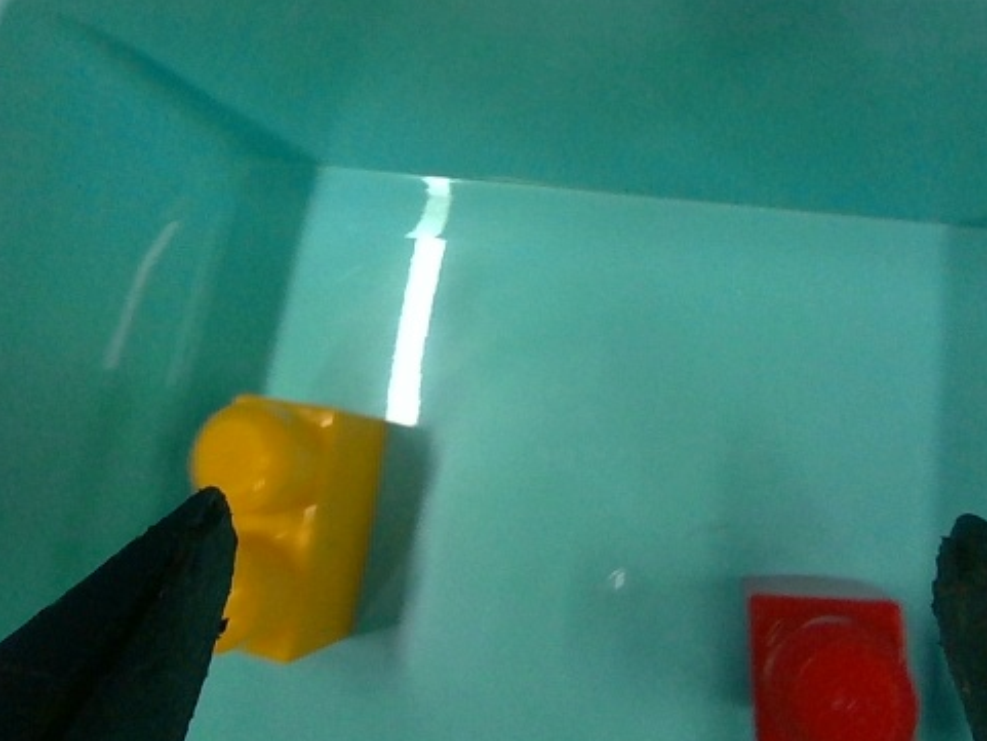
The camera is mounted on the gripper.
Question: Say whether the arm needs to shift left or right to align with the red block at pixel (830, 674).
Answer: right

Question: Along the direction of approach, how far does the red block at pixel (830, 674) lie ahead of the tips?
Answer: 2.0 cm

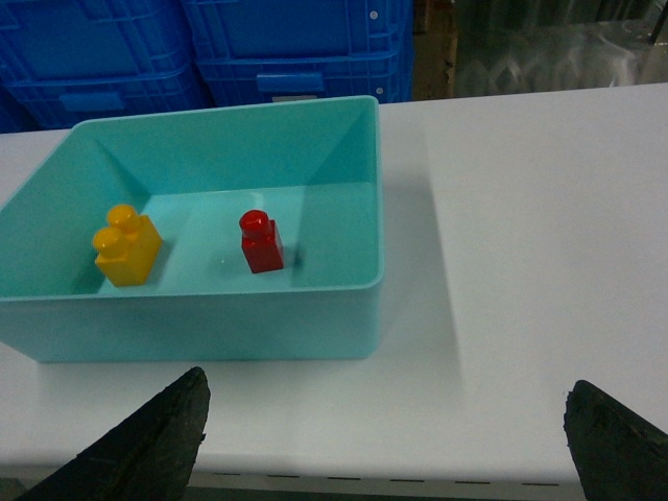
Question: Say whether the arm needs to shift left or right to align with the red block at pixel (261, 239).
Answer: left

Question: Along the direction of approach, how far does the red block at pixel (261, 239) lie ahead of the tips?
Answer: 24.4 cm

